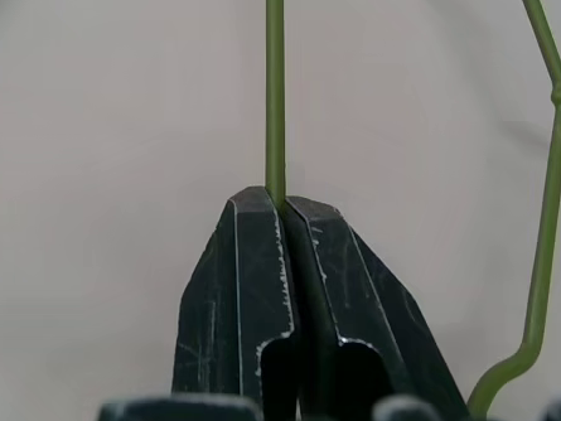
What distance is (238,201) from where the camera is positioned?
82 mm

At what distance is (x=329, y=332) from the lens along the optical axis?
2.44 inches

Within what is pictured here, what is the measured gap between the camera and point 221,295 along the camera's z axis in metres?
0.067

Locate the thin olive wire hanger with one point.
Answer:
(275, 68)

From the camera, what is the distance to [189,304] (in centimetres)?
6.8

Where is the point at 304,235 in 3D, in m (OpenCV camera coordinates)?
(0.003, 0.004, 0.075)

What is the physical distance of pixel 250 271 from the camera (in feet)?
0.222

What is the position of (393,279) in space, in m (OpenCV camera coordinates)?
(0.016, 0.009, 0.072)

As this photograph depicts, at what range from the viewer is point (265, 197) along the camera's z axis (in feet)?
0.280

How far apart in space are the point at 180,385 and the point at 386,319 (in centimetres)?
2.7

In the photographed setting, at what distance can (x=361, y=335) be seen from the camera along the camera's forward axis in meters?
0.062

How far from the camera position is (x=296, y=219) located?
0.263 ft
